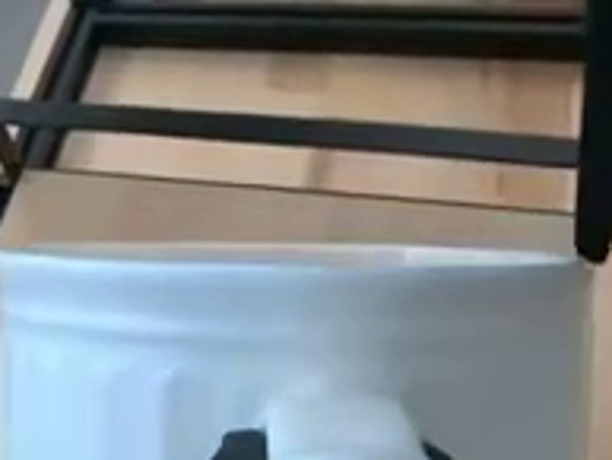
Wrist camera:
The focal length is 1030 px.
1. How far does the spot at (413, 68) lie from the point of view of this shot?
59.0 cm
2. What's the range from the camera to the spot at (578, 366)?
12.9 cm
3. Need depth of the spot at (328, 325) from the camera.
11.8 cm
4. How far is the spot at (207, 318) from where the picture was taken?
12.0 cm
5. i need the depth for the spot at (470, 363)
12.2 cm
6. How far off is the spot at (578, 366) from the spot at (413, 68)?
47.4 cm
7. Give me the range from the camera to the spot at (306, 417).
10.4 cm
8. Need depth of the spot at (432, 423) from the camera.
11.9 cm
